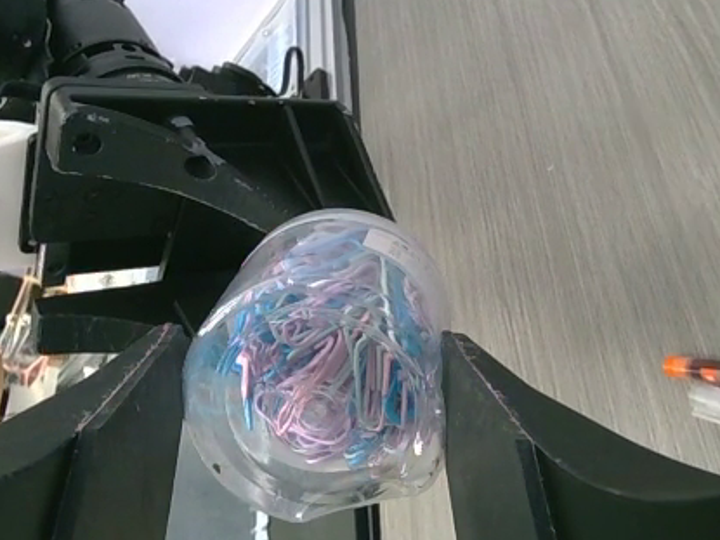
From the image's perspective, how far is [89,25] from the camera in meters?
0.265

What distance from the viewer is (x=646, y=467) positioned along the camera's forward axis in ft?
0.250

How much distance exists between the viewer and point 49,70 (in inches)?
10.10

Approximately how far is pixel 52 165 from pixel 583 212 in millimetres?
287

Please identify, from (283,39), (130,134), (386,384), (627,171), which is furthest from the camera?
(283,39)

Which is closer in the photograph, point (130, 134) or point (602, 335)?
point (130, 134)

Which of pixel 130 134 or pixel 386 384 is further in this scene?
pixel 130 134

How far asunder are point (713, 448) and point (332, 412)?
0.225 metres

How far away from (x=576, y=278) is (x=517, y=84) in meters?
0.154

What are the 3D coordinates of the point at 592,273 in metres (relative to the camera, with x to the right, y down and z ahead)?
(0.123, 0.002, 0.367)

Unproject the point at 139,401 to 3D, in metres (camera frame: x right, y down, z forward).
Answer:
(-0.034, 0.021, 0.104)

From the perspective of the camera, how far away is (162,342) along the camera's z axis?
5.15 inches

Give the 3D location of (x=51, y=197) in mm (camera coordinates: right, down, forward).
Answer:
(-99, -23, 212)

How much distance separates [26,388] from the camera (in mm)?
1113

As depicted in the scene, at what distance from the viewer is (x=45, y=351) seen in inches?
9.22

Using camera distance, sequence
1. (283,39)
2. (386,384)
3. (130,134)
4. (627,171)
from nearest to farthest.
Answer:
1. (386,384)
2. (130,134)
3. (627,171)
4. (283,39)

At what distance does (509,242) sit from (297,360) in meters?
0.309

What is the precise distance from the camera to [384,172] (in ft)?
1.833

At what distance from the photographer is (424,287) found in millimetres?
153

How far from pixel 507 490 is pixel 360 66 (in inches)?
23.46

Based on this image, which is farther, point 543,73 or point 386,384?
point 543,73

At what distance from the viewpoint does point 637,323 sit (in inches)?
13.27

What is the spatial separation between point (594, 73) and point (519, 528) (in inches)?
14.70
